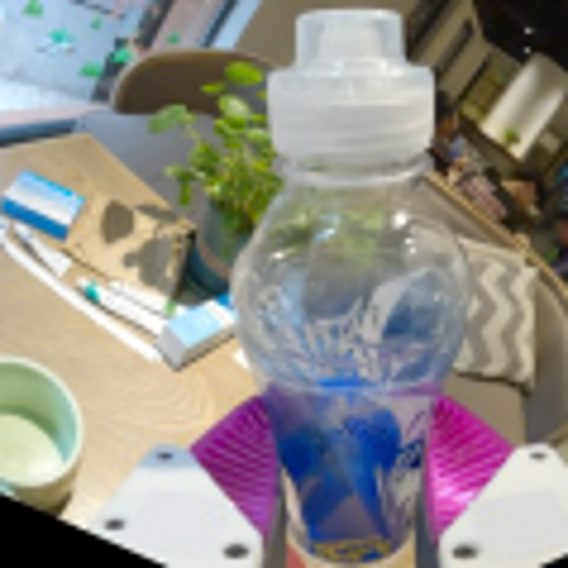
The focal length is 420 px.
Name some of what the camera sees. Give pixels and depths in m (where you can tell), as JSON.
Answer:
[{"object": "green leafy plant", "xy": [236, 159], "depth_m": 0.458}, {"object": "pale green cup", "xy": [21, 422]}, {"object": "water bottle", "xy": [341, 293]}]

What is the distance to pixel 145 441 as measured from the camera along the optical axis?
0.356 metres

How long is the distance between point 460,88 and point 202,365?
6.181m

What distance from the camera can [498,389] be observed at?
1170mm

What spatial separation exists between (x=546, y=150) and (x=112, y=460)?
643.5cm

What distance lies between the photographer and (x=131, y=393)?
15.21 inches

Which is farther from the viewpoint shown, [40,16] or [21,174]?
[40,16]

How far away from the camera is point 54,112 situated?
1.254 meters

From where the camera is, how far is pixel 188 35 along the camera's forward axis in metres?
1.542

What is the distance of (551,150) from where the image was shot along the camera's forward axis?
4.939 m

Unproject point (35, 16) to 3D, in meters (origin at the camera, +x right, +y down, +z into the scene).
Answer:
(-0.804, -0.740, 0.879)

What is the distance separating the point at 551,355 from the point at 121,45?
191.4 centimetres

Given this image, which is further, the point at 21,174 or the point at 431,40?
the point at 431,40

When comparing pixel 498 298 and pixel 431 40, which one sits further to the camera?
pixel 431 40

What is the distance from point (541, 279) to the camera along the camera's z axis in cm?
135.0

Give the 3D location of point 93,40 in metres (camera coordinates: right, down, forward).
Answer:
(-0.711, -0.797, 1.156)

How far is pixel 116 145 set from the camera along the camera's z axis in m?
1.046

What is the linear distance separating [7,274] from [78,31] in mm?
1128
